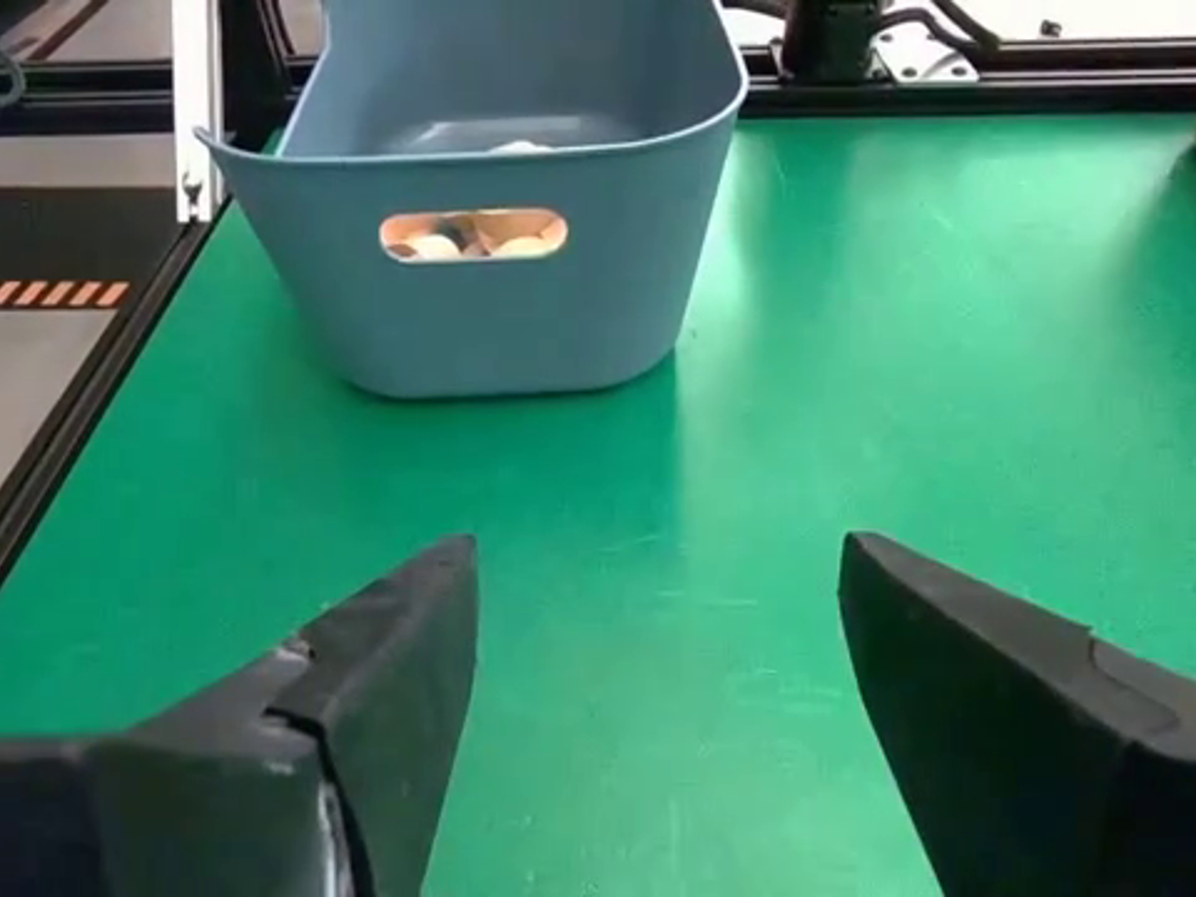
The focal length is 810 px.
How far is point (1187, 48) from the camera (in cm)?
51.3
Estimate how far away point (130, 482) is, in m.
0.318
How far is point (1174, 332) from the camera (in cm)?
35.6
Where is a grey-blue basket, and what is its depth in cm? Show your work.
Location: (479, 203)
Opposite edges: (235, 199), (716, 199)
Apparent span = 716 − 235 = 481 px
Physical span ≈ 16.2 cm
Distance = focal length × physical span ÷ apparent span = 810 × 16.2 ÷ 481 = 27.3 cm
